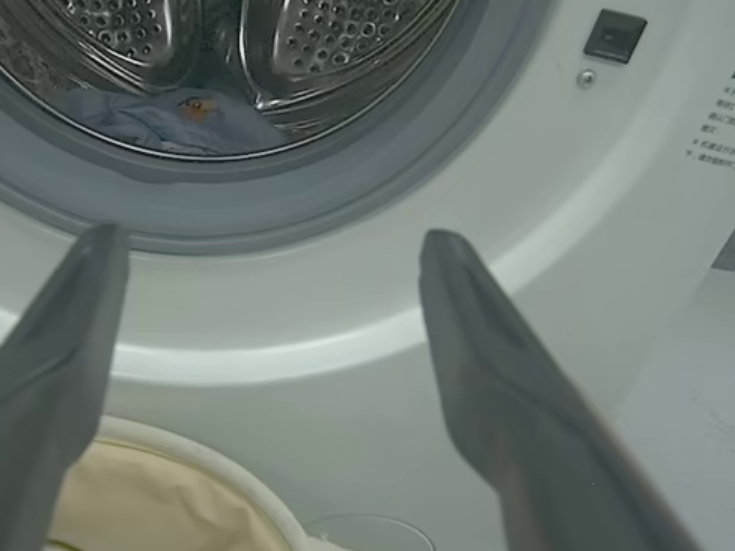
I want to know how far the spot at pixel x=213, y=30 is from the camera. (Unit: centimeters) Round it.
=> around 67 centimeters
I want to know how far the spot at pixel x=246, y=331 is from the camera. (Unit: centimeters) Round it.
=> around 44 centimeters
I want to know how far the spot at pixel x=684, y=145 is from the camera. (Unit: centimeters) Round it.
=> around 36 centimeters
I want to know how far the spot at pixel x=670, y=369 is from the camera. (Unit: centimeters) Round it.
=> around 101 centimeters
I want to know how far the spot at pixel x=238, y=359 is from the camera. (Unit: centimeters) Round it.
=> around 44 centimeters
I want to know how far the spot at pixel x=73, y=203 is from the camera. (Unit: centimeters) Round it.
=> around 38 centimeters
